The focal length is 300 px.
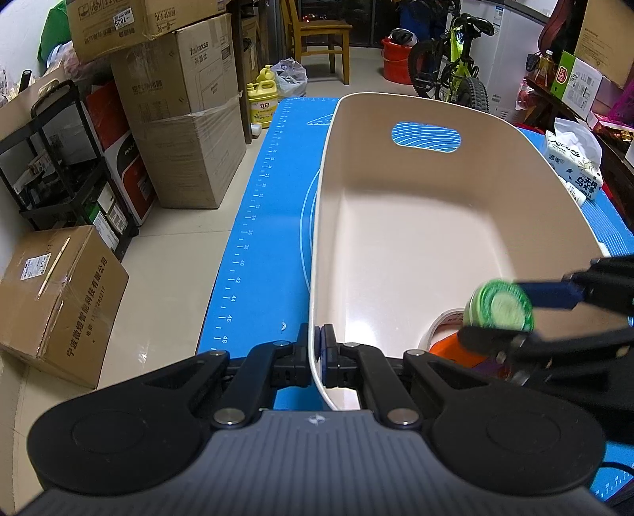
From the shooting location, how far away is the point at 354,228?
29.9 cm

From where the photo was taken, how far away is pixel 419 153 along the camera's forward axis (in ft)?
0.989

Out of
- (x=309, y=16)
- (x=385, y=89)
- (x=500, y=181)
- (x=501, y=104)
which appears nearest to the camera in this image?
(x=500, y=181)

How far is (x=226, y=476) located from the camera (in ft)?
0.126

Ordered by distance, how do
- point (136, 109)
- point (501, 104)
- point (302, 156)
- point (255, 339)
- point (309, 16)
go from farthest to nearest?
point (309, 16) → point (501, 104) → point (136, 109) → point (302, 156) → point (255, 339)

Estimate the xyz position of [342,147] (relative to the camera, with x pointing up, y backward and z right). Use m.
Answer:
(0.112, -0.277, 0.024)

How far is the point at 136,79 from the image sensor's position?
1.931ft

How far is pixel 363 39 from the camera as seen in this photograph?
238.2 centimetres

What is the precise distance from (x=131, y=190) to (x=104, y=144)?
8.52 inches

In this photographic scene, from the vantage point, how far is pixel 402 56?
161.5 cm

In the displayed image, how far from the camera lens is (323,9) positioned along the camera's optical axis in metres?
2.127

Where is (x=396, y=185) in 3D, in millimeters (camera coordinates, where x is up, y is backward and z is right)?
(87, -329, 91)

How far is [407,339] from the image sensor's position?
226 millimetres

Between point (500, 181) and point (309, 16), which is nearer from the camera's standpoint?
point (500, 181)

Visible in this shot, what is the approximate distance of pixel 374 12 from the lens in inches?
82.95

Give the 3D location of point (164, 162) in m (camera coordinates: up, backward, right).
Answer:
(0.319, -0.833, -0.499)

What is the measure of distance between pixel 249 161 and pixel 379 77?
55.24 inches

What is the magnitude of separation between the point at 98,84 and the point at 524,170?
41.32 inches

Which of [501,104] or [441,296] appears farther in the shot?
[501,104]

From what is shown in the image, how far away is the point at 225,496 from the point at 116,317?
0.915 m

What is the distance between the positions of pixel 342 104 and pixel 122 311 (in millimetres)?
833

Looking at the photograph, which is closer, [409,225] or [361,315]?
[361,315]

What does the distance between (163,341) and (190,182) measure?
520 mm
